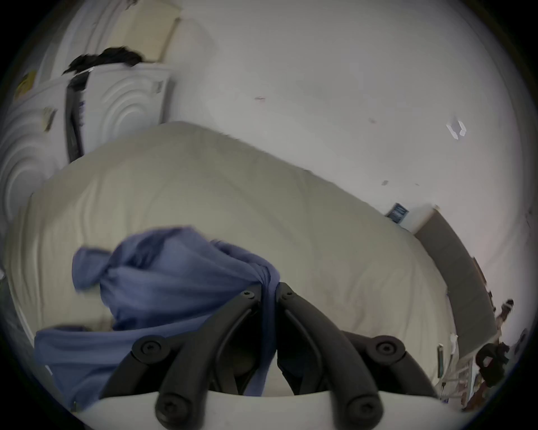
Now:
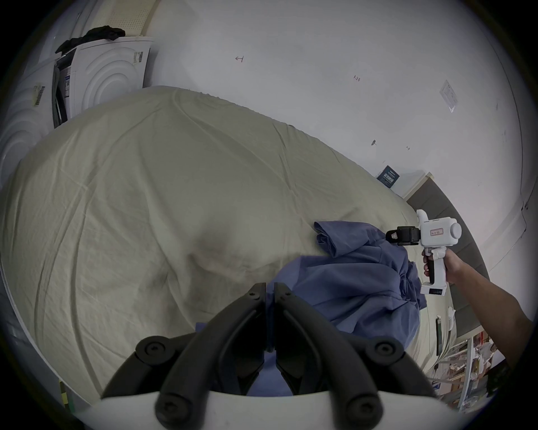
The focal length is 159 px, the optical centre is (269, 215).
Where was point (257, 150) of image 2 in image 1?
[288, 217]
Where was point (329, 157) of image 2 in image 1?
[346, 206]
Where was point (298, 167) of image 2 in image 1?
[324, 231]
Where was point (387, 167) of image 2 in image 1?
[397, 204]
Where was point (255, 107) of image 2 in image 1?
[274, 150]
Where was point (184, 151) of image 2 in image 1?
[225, 228]
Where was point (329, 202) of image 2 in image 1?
[352, 266]
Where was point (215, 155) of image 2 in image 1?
[255, 231]
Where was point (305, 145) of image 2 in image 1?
[325, 197]
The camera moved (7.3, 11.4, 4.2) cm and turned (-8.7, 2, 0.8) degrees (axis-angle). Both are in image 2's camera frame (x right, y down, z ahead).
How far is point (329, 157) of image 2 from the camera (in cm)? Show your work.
Same point in image 1: (346, 206)
Lens distortion: too large to triangulate
Depth ≈ 67.7 cm
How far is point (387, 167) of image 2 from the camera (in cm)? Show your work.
Same point in image 1: (397, 204)
Lens distortion: too large to triangulate
Depth ≈ 95.1 cm
